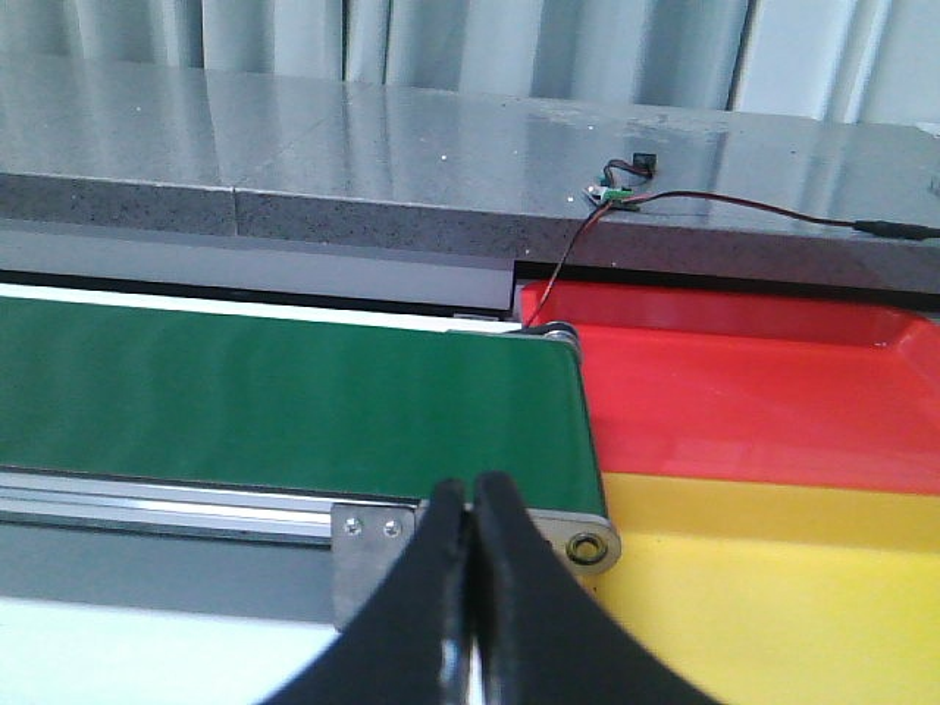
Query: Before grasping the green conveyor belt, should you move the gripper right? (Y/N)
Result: N
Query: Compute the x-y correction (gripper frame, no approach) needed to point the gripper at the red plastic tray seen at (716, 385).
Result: right by 6.9 inches; down by 5.8 inches
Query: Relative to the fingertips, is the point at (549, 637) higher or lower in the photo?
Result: lower
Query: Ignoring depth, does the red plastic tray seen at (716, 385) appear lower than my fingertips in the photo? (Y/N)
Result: N
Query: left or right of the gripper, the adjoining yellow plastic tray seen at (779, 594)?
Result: right
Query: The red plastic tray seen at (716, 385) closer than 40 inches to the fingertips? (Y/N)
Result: Y
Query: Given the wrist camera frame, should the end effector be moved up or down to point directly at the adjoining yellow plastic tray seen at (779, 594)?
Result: down
